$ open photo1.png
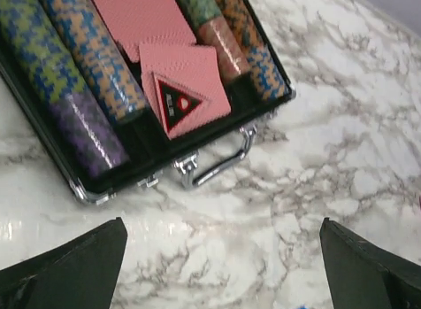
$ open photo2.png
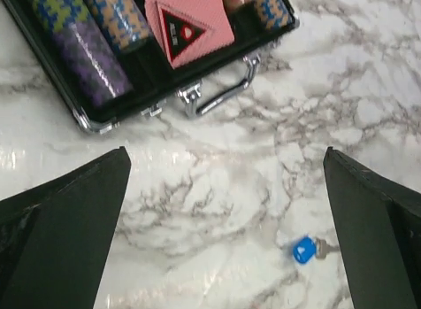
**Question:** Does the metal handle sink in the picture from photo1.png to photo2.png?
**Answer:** no

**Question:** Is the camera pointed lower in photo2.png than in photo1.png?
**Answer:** yes

